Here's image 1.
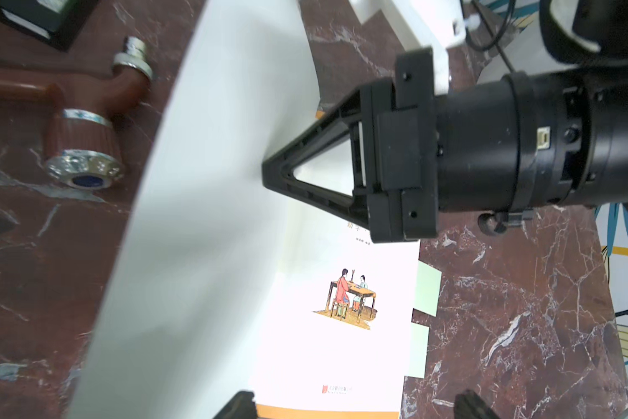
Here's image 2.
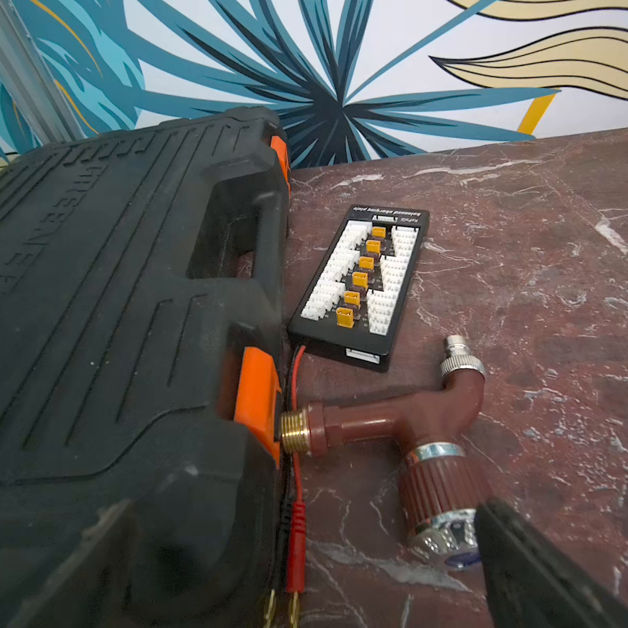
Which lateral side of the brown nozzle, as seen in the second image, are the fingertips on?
Left

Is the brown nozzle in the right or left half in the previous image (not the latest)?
Left

